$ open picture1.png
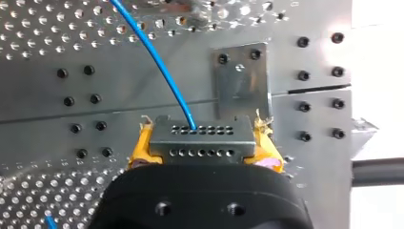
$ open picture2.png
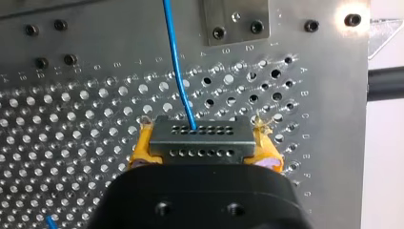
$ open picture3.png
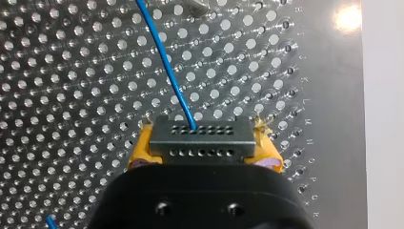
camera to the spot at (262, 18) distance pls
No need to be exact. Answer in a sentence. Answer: The camera is 0.28 metres from the spot at (262, 18).
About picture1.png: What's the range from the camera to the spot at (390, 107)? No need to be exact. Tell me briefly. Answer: 0.31 metres.
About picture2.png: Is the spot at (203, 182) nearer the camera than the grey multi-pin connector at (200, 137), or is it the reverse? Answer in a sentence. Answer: The nearer one is the spot at (203, 182).
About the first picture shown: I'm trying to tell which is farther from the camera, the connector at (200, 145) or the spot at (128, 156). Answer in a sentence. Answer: The spot at (128, 156) lies farther out.
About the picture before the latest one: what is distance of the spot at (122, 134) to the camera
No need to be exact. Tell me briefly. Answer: Roughly 0.29 metres.
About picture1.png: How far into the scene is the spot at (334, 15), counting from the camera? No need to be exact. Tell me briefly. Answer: About 0.27 metres from the camera.
